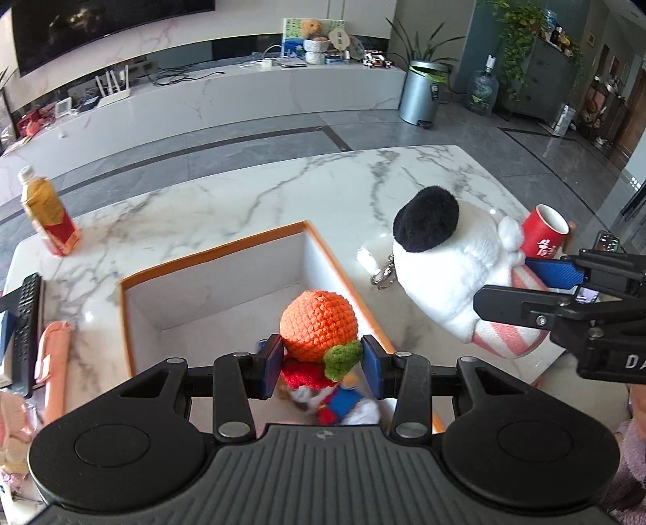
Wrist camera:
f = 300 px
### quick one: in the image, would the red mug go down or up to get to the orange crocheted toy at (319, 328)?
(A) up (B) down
B

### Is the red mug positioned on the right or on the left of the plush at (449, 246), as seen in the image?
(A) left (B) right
B

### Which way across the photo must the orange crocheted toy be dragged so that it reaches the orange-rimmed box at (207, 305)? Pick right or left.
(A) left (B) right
A

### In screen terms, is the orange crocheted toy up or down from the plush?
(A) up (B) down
B

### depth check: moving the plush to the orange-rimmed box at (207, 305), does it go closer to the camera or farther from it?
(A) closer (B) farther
B

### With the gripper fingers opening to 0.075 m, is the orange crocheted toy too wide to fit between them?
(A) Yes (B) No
B

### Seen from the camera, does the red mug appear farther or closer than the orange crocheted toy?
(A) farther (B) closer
A

